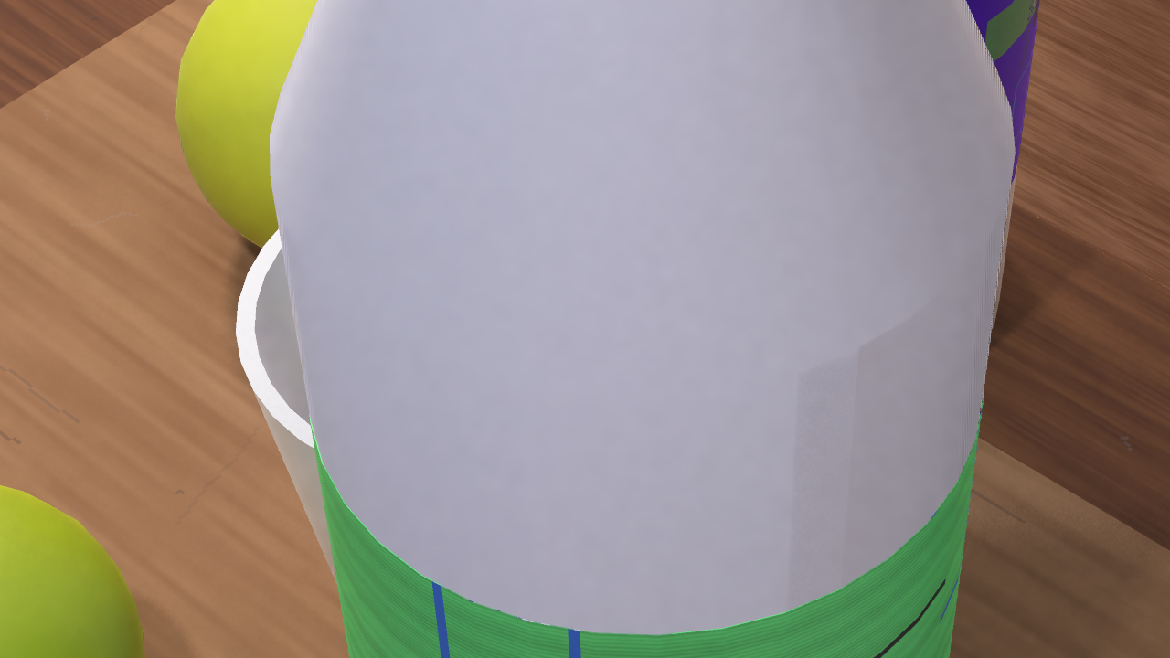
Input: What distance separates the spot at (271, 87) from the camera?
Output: 45.5 cm.
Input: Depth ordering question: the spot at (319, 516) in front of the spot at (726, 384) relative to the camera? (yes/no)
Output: No.
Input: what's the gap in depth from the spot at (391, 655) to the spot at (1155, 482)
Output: 18.4 cm.
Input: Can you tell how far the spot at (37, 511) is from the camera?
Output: 38.6 cm.
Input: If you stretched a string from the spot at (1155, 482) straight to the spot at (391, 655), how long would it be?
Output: 22.6 cm.
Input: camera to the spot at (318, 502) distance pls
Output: 37.7 cm.
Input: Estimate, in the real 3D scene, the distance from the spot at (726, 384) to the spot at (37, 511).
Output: 20.1 cm.
